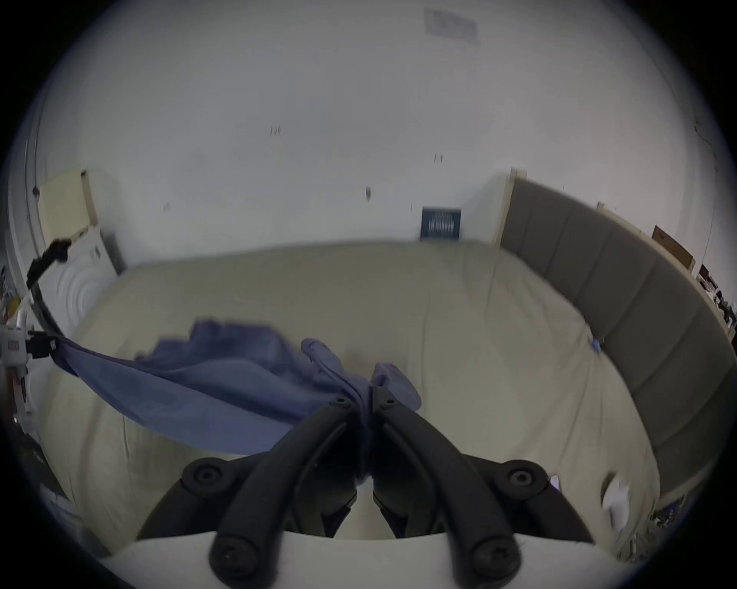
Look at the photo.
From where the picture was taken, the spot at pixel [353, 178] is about 75 centimetres away.
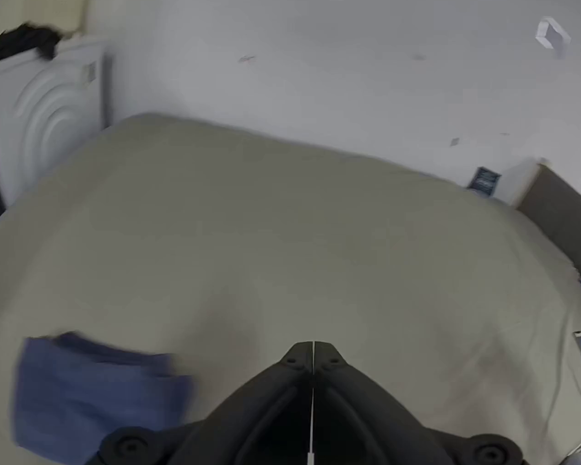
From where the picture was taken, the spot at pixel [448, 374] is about 33 centimetres away.
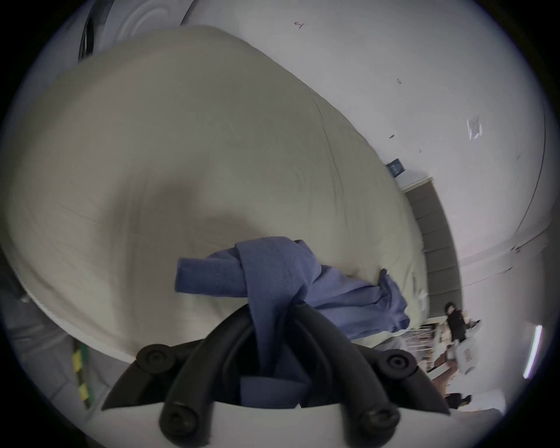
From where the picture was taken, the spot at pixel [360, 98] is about 77 centimetres away.
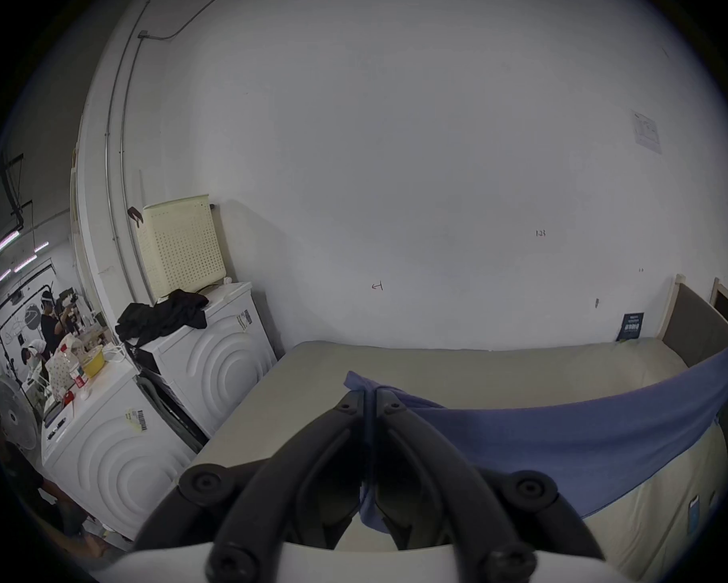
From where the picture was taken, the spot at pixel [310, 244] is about 95 centimetres away.
